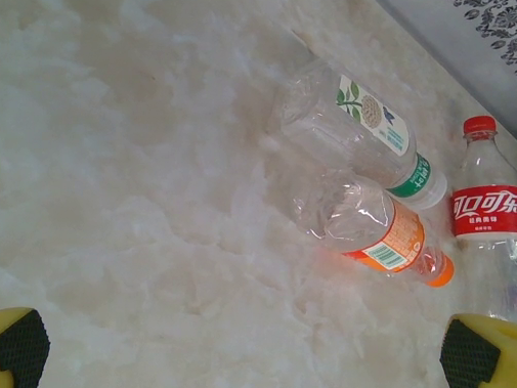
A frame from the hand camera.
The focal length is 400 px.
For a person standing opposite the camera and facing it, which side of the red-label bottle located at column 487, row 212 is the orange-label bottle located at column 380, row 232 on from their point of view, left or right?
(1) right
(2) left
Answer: (1)
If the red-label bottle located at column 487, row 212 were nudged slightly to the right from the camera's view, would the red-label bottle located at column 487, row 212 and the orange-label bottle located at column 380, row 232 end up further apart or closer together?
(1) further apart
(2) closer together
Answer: (1)
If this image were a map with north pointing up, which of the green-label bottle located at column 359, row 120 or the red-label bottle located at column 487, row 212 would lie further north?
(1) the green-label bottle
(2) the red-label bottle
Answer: (1)
